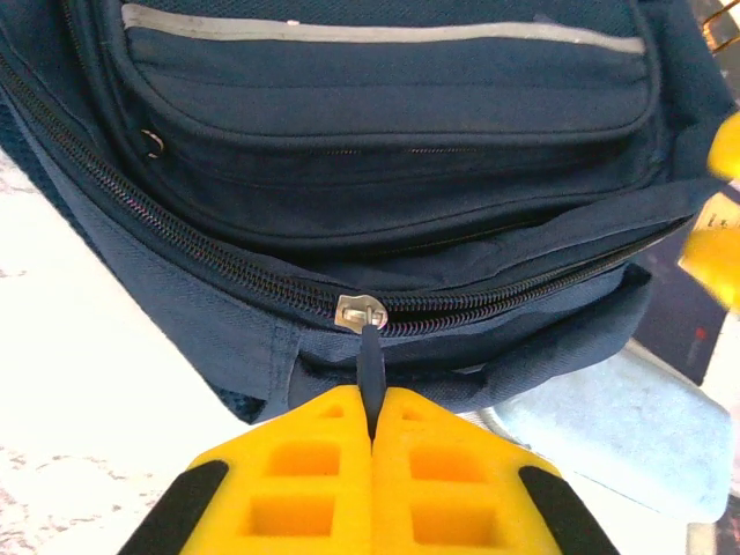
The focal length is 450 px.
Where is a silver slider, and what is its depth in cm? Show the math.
Pixel: (361, 311)
Opposite edges: (335, 315), (386, 315)
Apparent size = 386 - 335 = 51 px
True size ~ 1.3 cm
Distance = focal length * true size / apparent size = 450 * 1.3 / 51 = 11.5 cm
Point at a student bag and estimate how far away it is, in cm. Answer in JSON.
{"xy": [380, 174], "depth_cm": 17.1}
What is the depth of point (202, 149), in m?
0.150
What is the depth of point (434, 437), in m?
0.072
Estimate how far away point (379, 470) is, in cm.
6.3
